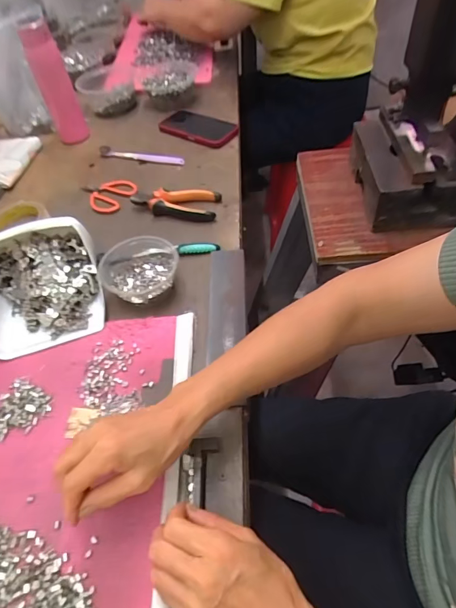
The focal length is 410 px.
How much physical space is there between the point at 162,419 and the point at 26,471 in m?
0.183

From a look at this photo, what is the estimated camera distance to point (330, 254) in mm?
644

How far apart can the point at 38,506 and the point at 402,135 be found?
0.722 metres

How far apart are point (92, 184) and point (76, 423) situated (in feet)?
1.612

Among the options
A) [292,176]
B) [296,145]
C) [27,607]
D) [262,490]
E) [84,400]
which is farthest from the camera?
[292,176]

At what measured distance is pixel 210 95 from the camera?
3.093 feet

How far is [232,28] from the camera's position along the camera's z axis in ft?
3.214

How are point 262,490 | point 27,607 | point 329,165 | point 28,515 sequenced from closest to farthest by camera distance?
point 27,607, point 28,515, point 262,490, point 329,165

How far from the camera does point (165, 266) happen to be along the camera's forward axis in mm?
572

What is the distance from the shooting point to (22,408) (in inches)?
18.44

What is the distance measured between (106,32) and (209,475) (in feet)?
4.247

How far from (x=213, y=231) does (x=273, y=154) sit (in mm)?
1047

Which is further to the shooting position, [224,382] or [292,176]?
[292,176]

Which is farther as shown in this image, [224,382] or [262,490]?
[262,490]

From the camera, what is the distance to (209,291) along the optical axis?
56.1 cm

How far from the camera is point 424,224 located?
643 millimetres

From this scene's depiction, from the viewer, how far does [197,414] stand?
1.206 ft

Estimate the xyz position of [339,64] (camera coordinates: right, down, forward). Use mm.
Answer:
(295, -633, 1071)

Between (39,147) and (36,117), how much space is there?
87 mm

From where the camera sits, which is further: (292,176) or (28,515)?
(292,176)

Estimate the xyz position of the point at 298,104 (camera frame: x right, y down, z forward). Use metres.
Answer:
(0.236, -0.670, 1.358)

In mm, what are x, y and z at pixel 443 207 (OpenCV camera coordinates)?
(330, -148, 621)

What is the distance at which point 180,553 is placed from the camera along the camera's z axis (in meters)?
0.312
